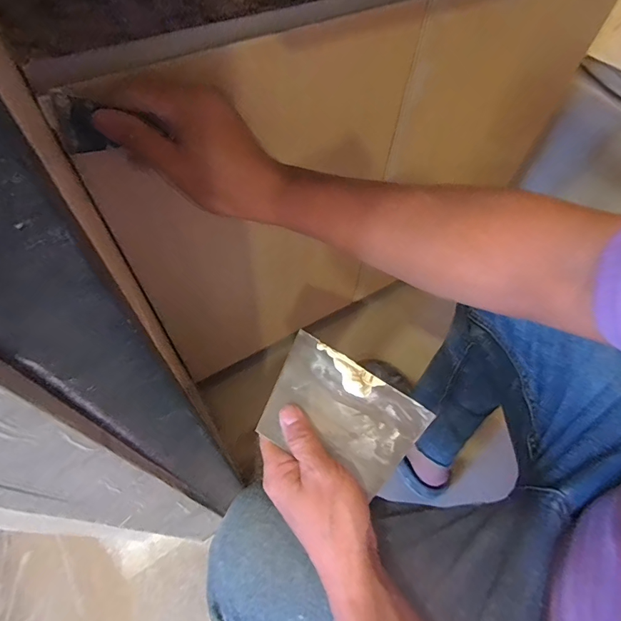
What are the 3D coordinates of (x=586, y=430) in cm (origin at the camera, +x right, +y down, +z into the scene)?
(28.4, 12.3, 42.0)

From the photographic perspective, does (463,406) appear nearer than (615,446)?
No

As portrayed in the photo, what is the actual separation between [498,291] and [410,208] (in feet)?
0.32

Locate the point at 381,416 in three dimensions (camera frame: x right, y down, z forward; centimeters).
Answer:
(6.4, 9.5, 37.0)

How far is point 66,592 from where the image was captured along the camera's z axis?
66.5 cm

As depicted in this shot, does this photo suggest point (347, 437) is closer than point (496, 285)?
No

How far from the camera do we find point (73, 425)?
0.601 feet

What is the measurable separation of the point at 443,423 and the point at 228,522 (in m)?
0.40

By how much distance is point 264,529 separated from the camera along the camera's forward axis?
366mm

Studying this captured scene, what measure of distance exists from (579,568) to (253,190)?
0.41 meters

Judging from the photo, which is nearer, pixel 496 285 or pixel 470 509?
pixel 496 285

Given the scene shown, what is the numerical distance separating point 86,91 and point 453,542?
48.0 centimetres

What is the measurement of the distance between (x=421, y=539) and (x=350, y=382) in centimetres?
16.3

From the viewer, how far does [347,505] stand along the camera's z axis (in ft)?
1.01

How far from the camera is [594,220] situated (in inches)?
11.71

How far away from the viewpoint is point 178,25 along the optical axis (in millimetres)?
287

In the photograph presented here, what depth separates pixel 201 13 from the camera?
0.29m

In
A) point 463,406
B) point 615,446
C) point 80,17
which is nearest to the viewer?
point 80,17

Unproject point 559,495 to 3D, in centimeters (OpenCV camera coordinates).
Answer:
(23.6, 17.4, 38.6)

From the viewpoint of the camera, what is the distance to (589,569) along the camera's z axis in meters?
0.33

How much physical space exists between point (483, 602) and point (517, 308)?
0.25m

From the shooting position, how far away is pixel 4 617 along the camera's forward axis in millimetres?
637

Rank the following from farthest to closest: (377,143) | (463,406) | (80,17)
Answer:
(463,406), (377,143), (80,17)
